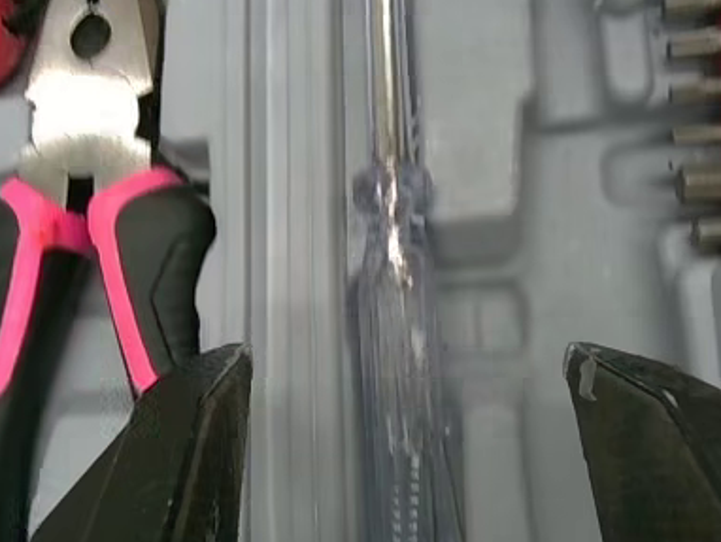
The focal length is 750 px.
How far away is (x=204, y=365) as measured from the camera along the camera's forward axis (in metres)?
0.099

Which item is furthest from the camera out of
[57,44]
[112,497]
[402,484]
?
[57,44]

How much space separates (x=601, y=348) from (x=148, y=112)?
8.9 cm

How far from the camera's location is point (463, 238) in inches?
4.83

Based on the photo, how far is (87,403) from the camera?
0.132 meters

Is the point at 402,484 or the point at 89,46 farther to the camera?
the point at 89,46

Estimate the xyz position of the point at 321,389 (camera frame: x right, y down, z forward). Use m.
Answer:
(-0.006, 0.019, 0.117)

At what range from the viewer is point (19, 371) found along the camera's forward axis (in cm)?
13.0

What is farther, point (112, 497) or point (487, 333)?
point (487, 333)

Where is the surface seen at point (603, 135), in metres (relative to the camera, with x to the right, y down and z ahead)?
(0.040, -0.022, 0.124)

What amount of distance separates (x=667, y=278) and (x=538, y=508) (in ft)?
0.138

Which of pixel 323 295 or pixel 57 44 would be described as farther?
pixel 57 44

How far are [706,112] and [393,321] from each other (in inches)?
2.43

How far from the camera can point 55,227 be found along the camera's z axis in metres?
0.131

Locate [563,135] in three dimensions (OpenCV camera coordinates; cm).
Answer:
(3.4, -2.3, 12.6)

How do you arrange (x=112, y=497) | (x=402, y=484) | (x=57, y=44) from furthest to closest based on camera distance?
(x=57, y=44) → (x=402, y=484) → (x=112, y=497)

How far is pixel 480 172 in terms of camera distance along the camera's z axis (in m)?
0.122

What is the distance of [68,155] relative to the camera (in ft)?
0.445

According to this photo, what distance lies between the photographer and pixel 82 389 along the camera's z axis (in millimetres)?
133

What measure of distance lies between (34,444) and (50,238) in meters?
0.038

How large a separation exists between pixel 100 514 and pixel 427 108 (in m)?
0.085

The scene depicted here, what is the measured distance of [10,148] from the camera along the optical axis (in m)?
0.142
